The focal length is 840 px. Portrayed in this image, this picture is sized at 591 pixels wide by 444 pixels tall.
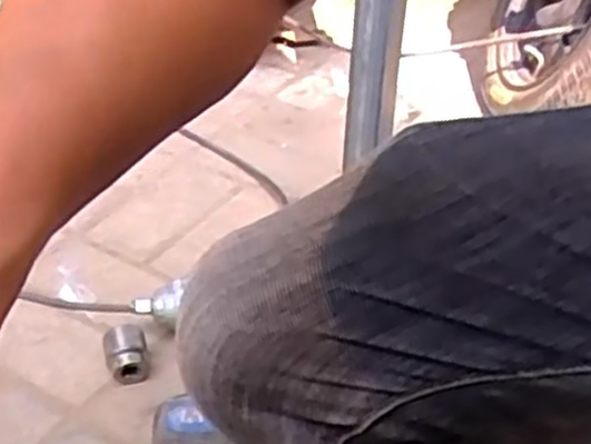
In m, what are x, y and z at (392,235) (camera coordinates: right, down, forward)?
(0.048, 0.007, 0.429)

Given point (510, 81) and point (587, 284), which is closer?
point (587, 284)

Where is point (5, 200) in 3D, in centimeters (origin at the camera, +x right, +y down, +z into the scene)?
(-7.8, -0.6, 21.8)

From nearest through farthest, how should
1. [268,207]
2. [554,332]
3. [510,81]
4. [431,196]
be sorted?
[554,332] < [431,196] < [268,207] < [510,81]

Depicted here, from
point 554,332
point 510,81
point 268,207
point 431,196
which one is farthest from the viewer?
point 510,81

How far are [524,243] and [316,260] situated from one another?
0.101 metres

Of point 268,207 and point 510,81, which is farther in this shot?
point 510,81

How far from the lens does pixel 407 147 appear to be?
47.3 cm

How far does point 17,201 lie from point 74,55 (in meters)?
0.055

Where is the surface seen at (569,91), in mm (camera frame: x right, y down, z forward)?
(303, -144, 968)

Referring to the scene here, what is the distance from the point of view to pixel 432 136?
475 mm

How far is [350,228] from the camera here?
1.429 ft

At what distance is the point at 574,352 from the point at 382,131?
464 millimetres

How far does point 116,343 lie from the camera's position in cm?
74.7

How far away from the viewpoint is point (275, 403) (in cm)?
41.5

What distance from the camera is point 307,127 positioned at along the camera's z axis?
1104 millimetres

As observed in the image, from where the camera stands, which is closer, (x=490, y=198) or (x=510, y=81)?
(x=490, y=198)

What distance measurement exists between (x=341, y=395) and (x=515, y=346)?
8.6cm

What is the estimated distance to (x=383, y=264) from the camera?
1.380ft

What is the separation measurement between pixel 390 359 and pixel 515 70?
0.792 meters

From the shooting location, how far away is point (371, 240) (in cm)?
42.8

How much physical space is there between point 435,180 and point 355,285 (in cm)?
7.8

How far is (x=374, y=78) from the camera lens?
31.71 inches
